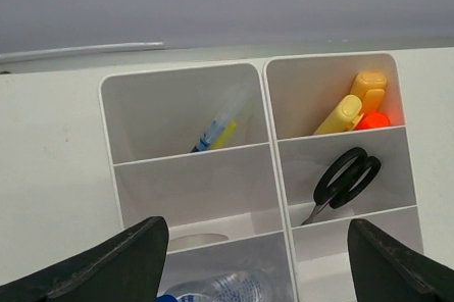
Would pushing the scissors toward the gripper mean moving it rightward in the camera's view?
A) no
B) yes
A
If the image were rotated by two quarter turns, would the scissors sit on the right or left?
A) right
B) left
B
